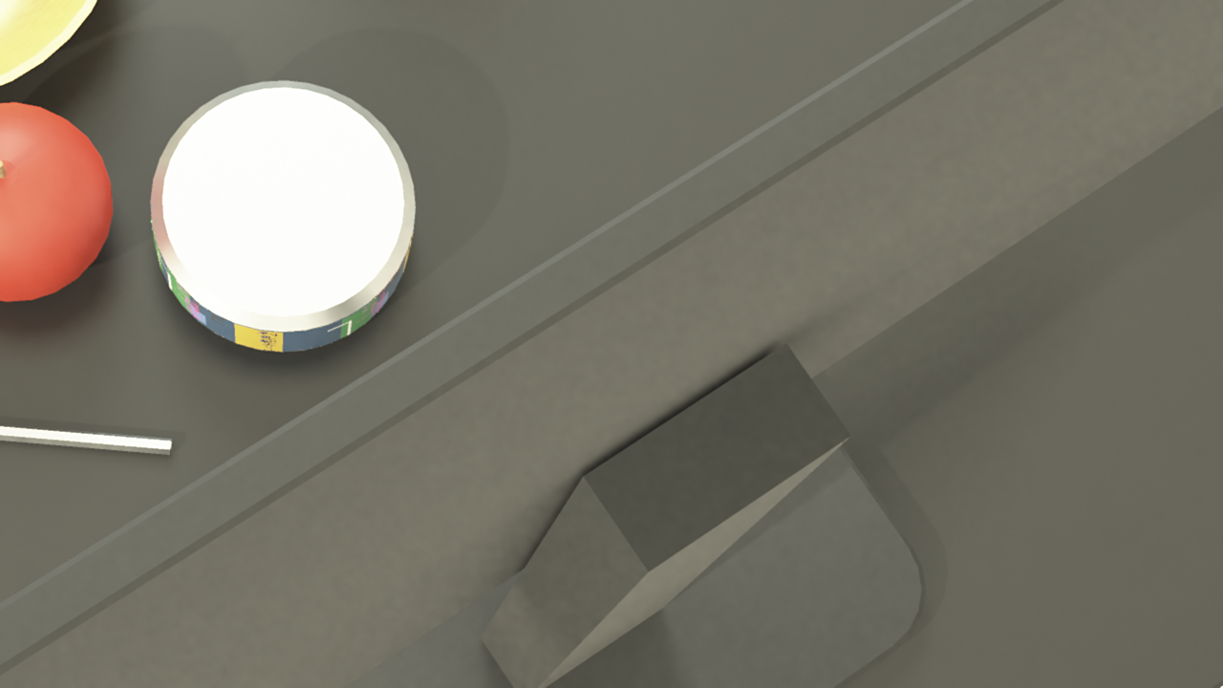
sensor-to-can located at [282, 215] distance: 79 cm.
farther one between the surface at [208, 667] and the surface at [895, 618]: The surface at [895, 618].
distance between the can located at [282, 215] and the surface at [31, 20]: 11 cm.
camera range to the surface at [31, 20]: 82 cm.
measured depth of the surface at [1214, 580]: 84 cm.
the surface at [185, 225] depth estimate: 78 cm.
